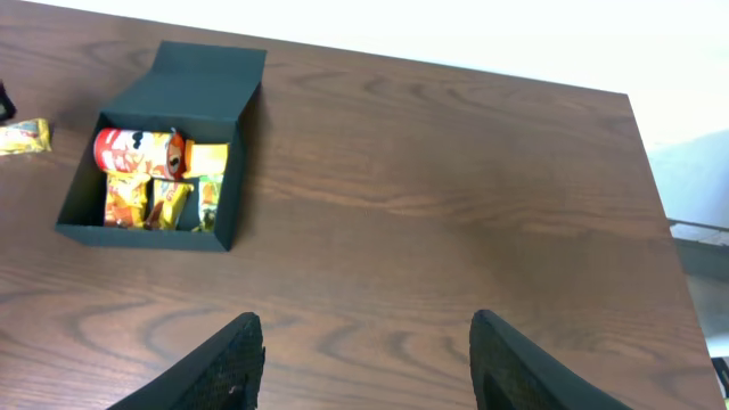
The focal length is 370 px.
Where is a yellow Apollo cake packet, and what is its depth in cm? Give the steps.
Pixel: (24, 136)
Opposite edges: (23, 122), (25, 151)
Apparent size = √((25 - 23)² + (151 - 122)²) = 29 px
Real size ≈ 4.5 cm
Distance = focal length · real size / apparent size = 370 · 4.5 / 29 = 57.4 cm
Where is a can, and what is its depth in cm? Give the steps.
Pixel: (130, 152)
Opposite edges: (138, 174), (139, 132)
Apparent size = √((139 - 138)² + (174 - 132)²) = 42 px
Real size ≈ 6.1 cm
Distance = focal length · real size / apparent size = 370 · 6.1 / 42 = 53.7 cm
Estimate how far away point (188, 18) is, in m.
0.726
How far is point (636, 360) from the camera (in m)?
0.531
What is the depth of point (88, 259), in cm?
51.6
